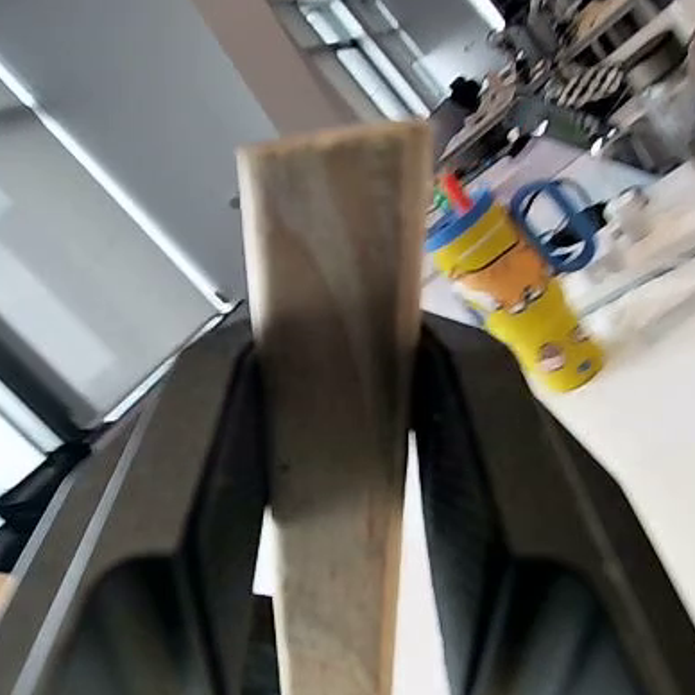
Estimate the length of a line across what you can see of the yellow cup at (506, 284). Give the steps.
Physical size ≈ 20.8 cm
Edge pixels: (454, 218), (584, 382)
Size in pixels = sqrt((584 - 454)^2 + (382 - 218)^2) = 209 px
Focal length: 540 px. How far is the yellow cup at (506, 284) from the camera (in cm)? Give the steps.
Distance from the camera = focal length * physical size / size in pixels = 540 * 20.8 / 209 = 53.7 cm
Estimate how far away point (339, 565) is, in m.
0.09
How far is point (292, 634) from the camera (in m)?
0.10
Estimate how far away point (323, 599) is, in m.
0.10
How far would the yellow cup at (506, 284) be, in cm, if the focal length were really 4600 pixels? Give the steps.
Distance from the camera = focal length * physical size / size in pixels = 4600 * 20.8 / 209 = 457.8 cm
